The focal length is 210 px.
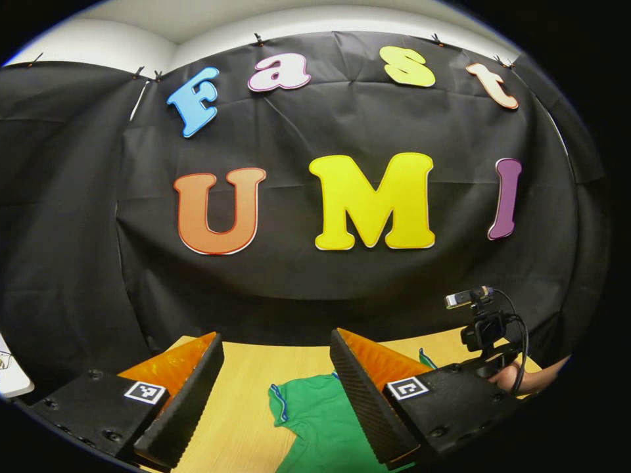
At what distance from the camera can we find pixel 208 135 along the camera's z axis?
0.445 metres

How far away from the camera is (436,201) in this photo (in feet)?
1.466

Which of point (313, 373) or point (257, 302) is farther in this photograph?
point (257, 302)

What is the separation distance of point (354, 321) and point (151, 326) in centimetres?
65.6

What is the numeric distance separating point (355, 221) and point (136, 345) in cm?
79.8

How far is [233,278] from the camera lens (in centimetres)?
50.6

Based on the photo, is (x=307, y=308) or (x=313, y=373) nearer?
(x=313, y=373)

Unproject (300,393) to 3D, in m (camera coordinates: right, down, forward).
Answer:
(-0.015, 0.361, 0.313)

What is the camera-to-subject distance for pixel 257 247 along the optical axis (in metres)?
0.500

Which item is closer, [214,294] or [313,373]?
[313,373]

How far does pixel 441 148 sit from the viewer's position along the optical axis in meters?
0.419

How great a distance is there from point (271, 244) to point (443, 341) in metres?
0.568

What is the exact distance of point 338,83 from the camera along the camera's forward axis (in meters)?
0.420

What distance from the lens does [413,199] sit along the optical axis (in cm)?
45.2

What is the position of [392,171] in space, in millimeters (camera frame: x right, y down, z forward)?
(184, -170, 448)

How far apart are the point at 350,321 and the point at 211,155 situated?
0.622 meters

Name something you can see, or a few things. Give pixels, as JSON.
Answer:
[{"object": "shirt", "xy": [324, 420]}]

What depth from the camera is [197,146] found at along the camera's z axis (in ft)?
1.468
